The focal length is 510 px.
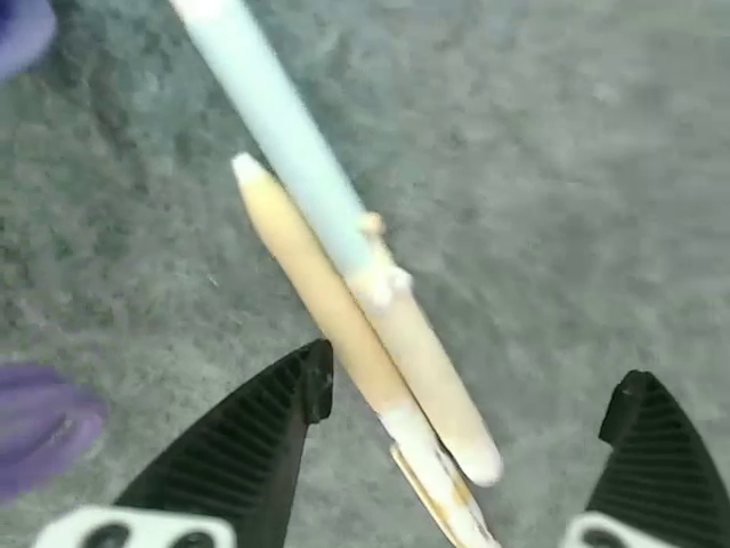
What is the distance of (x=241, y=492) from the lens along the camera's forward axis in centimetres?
8.3

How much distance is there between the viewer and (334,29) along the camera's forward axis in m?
0.104

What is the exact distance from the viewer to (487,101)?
110mm

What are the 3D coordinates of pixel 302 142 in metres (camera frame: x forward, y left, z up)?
(0.105, 0.015, 0.027)

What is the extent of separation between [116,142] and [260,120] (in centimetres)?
3.4

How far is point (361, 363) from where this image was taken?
0.124m

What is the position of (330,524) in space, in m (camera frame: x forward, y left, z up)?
(0.158, 0.014, -0.076)

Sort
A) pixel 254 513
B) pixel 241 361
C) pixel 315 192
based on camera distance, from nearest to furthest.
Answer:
pixel 254 513 < pixel 315 192 < pixel 241 361

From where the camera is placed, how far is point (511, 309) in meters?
0.130

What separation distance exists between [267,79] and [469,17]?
0.042 m

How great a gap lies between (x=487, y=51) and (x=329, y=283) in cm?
5.9

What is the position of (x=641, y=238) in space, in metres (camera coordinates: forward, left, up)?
(0.122, -0.063, 0.009)

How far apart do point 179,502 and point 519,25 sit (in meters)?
0.106

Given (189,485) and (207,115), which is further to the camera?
(207,115)

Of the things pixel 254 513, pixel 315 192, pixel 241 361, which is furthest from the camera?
pixel 241 361

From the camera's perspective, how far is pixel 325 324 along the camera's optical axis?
12.1cm

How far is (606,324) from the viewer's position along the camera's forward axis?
132mm

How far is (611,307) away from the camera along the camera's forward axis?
13.0cm

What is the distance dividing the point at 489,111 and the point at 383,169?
0.026m

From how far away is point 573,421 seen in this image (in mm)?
144

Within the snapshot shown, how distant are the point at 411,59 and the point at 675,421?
88 millimetres

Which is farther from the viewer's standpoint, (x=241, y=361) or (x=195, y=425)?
(x=241, y=361)
